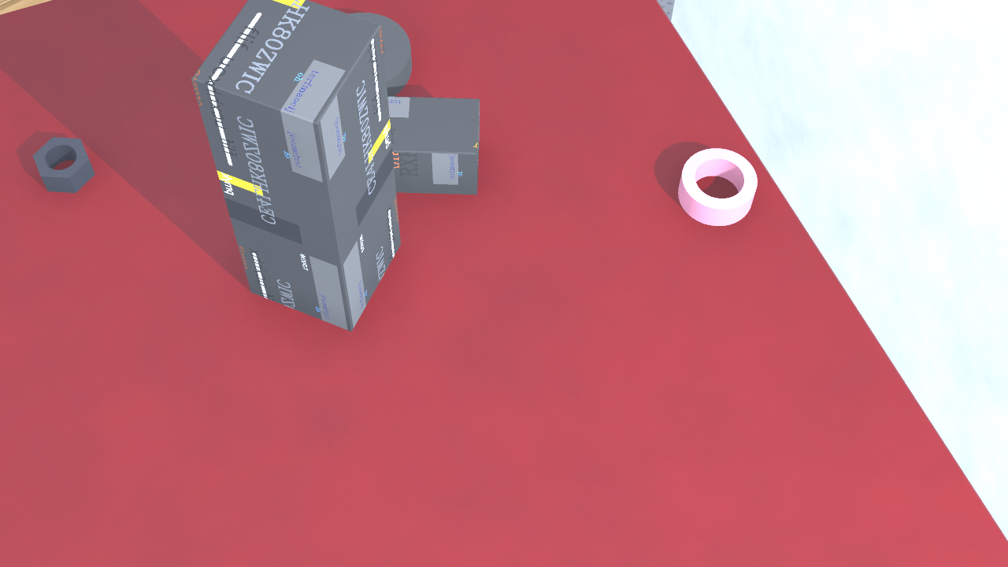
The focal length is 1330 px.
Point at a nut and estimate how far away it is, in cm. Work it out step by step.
Position in the image: (60, 154)
Endpoints: (52, 137), (75, 192)
Span in pixels = √((75 - 52)² + (192 - 137)²) = 60 px
Real span ≈ 4.1 cm
Distance from the camera = focal length · real span / span in pixels = 1330 · 4.1 / 60 = 90.9 cm
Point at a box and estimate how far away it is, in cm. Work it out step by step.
Position in the image: (435, 144)
Endpoints: (431, 193), (434, 98)
Span in pixels = √((434 - 431)² + (193 - 98)²) = 95 px
Real span ≈ 6.2 cm
Distance from the camera = focal length · real span / span in pixels = 1330 · 6.2 / 95 = 86.8 cm
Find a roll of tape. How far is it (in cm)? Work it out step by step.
Position in the image: (725, 169)
Endpoints: (708, 224), (726, 149)
Span in pixels = √((726 - 708)² + (224 - 149)²) = 77 px
Real span ≈ 5.3 cm
Distance from the camera = focal length · real span / span in pixels = 1330 · 5.3 / 77 = 91.5 cm
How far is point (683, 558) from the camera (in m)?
0.747
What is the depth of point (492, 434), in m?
0.785
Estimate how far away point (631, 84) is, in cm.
92.6
